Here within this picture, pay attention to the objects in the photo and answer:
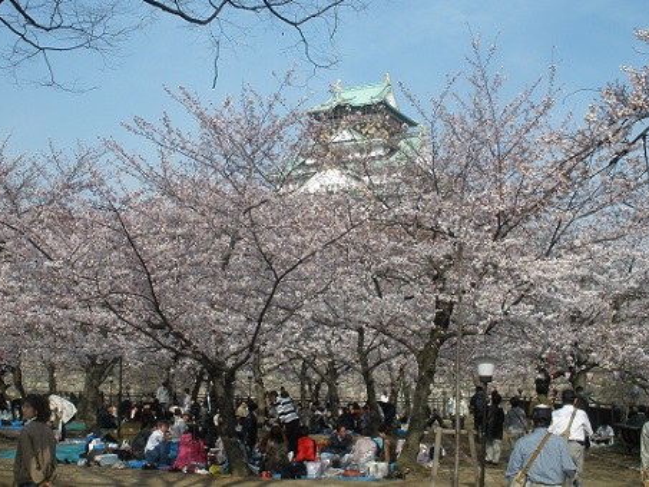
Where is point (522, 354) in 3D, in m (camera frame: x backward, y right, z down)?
(-16.54, 4.26, 2.39)

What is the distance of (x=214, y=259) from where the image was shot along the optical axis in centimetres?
1356

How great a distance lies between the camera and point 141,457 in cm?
1400

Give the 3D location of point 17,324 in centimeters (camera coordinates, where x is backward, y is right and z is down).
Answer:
(-1376, -554, 146)

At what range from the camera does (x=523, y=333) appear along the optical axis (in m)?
15.2

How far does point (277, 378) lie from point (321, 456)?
22900 millimetres

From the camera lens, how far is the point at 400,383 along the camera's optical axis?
84.5 ft

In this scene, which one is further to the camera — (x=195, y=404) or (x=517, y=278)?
(x=195, y=404)

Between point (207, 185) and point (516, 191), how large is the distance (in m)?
5.53

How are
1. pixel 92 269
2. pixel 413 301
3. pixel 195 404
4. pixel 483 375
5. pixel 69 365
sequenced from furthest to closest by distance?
pixel 69 365
pixel 195 404
pixel 413 301
pixel 92 269
pixel 483 375

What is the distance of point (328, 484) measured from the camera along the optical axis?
11.3 metres

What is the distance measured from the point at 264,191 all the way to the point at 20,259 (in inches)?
212

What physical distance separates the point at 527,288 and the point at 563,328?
2615 mm

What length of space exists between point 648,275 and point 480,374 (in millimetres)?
10029

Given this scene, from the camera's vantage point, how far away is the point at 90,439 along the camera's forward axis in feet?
48.5

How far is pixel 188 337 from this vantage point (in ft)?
38.2

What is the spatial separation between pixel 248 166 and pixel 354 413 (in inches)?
327

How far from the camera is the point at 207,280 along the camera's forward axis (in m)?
13.4

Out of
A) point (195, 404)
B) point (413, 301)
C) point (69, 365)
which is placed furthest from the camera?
point (69, 365)

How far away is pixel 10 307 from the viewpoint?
13480mm

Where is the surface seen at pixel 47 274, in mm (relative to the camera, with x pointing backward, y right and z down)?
(-12453, -4521, 503)

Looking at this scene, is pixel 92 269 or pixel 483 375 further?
pixel 92 269

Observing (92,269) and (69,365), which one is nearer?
(92,269)
